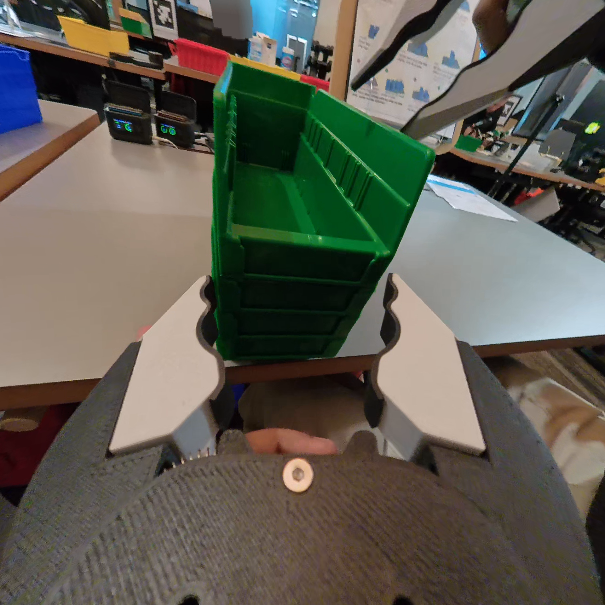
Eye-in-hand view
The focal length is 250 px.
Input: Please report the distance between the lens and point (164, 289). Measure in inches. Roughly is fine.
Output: Roughly 10 inches.
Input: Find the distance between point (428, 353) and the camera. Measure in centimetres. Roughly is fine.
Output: About 8 centimetres from the camera.
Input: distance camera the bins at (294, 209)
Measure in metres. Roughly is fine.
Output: I'd say 0.30 metres.
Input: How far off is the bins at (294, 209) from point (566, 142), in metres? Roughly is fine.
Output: I'd say 4.41 metres.
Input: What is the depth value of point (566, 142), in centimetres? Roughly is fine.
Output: Its depth is about 294 centimetres.
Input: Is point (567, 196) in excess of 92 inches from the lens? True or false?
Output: True.
